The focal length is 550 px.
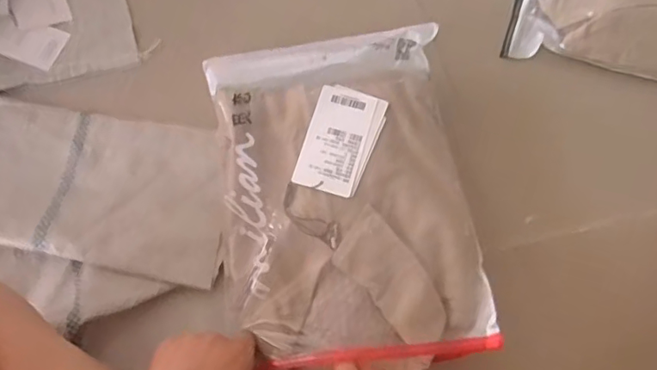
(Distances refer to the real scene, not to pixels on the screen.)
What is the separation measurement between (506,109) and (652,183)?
183 mm

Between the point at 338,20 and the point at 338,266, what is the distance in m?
0.608

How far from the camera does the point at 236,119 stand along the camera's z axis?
1.967ft

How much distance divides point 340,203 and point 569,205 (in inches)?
10.98

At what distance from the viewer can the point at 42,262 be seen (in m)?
0.594

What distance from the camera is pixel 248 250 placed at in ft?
1.864

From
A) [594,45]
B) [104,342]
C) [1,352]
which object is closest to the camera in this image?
[1,352]

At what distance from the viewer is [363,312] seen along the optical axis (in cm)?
56.1

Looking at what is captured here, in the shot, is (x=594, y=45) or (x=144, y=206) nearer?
(x=144, y=206)

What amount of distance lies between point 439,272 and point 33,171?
1.546ft

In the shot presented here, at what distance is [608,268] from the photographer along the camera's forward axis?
62.0 cm

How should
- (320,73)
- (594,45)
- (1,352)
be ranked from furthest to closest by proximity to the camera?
1. (594,45)
2. (320,73)
3. (1,352)

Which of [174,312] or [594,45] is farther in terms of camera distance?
[594,45]

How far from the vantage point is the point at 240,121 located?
598 mm

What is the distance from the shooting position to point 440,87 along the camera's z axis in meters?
0.708

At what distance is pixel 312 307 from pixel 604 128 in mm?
419

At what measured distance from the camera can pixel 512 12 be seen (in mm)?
732

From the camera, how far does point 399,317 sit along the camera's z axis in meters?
0.559

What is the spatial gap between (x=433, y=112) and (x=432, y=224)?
13.9 centimetres

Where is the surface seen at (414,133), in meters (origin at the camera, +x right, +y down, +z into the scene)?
(0.094, -0.056, 0.601)

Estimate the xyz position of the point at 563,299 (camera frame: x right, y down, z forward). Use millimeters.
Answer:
(262, 127, 627)

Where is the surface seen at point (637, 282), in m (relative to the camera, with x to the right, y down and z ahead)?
(0.333, 0.105, 0.609)
